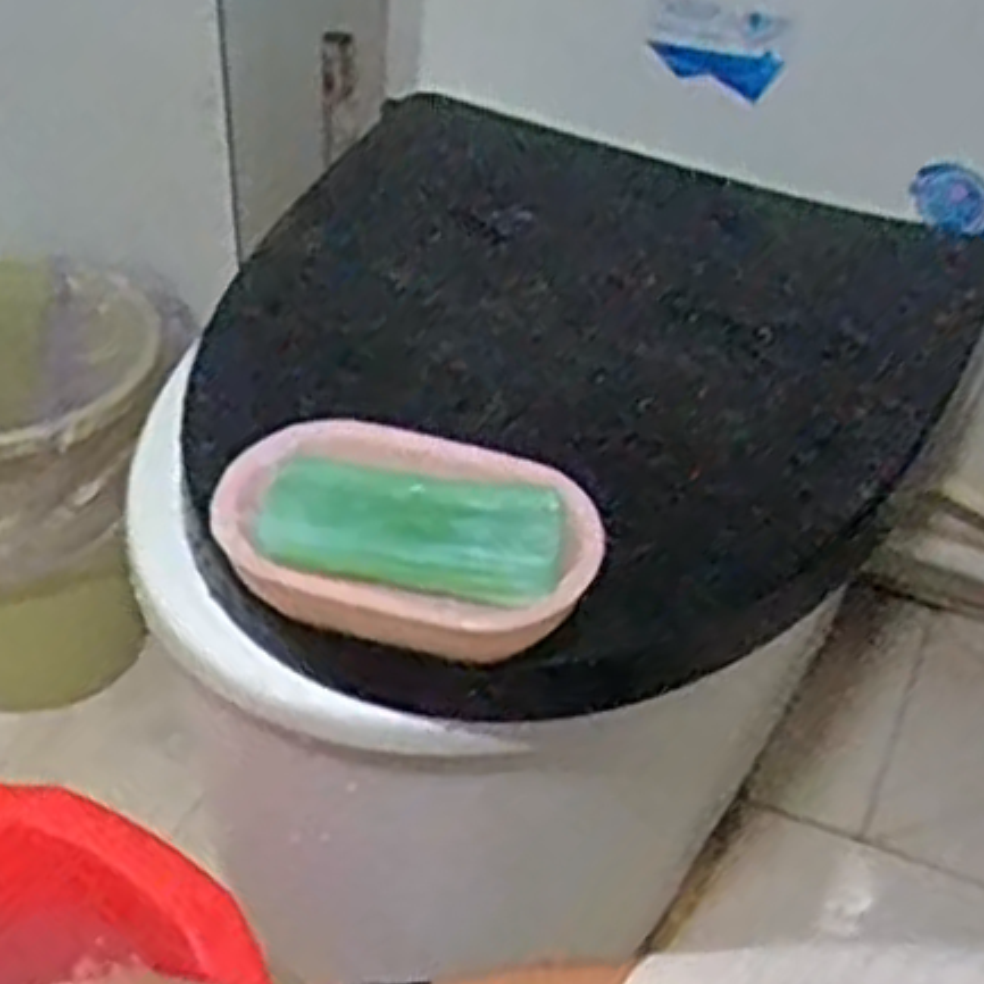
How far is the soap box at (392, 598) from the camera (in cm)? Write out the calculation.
Opposite edges: (214, 488), (595, 579)
Real size ~ 15.7 cm
Size in pixels = sqrt((595 - 214)**2 + (579 - 488)**2) = 392 px
Focal length ~ 1470 px
Distance from the camera = focal length * real size / size in pixels = 1470 * 15.7 / 392 = 58.9 cm
